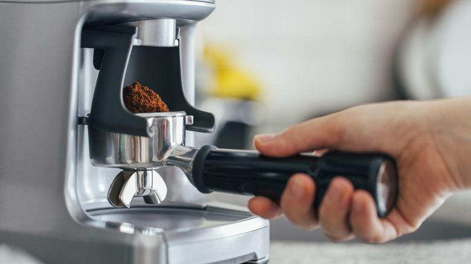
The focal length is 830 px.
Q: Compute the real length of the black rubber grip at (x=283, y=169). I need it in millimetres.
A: I'd guess 123 mm.
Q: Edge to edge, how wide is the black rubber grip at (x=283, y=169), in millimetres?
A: I'd put it at 28 mm.
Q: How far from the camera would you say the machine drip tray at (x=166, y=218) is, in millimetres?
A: I'd estimate 604 mm.
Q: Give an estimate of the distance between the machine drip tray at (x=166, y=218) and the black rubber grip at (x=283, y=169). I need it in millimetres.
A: It's about 138 mm.
